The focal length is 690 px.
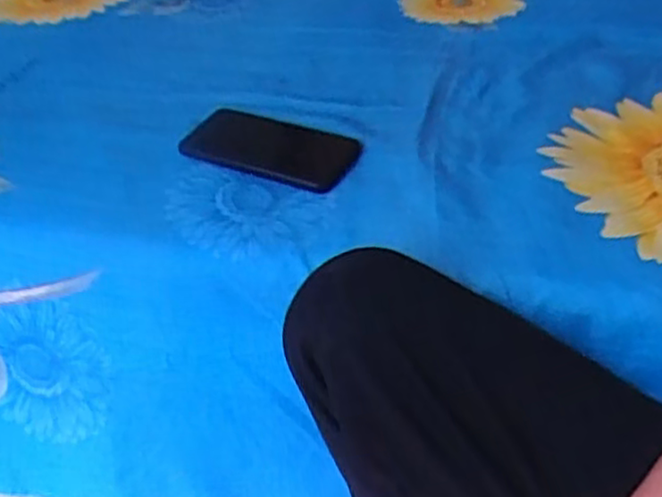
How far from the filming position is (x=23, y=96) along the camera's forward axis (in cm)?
74.9

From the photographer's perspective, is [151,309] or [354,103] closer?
[151,309]

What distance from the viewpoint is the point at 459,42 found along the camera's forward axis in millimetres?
750

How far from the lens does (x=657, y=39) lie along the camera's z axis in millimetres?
712

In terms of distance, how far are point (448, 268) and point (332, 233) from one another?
3.61 inches

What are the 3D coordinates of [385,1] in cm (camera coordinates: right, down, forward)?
(6.8, -30.9, 86.5)

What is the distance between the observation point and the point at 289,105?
665mm

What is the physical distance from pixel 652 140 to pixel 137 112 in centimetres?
47.6

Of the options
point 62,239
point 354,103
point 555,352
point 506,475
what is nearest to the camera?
point 506,475

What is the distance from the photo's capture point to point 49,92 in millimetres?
748

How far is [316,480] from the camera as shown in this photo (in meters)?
0.606

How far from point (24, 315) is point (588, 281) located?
1.482 ft

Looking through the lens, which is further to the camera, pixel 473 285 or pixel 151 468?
pixel 151 468

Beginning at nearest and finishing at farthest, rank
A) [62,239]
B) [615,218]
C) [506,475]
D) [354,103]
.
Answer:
1. [506,475]
2. [615,218]
3. [62,239]
4. [354,103]

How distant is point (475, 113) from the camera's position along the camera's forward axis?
2.058 feet

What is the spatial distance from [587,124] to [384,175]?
184mm

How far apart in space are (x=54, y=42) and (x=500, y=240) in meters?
0.649

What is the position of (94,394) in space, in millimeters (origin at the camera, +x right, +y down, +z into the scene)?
(-204, 126, 585)

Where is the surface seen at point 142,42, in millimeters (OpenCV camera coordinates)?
(-228, -249, 819)

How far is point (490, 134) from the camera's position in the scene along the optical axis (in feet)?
1.969

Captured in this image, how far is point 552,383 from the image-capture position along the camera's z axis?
1.458 feet

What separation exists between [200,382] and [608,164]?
1.218 feet

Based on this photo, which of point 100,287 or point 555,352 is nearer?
point 555,352
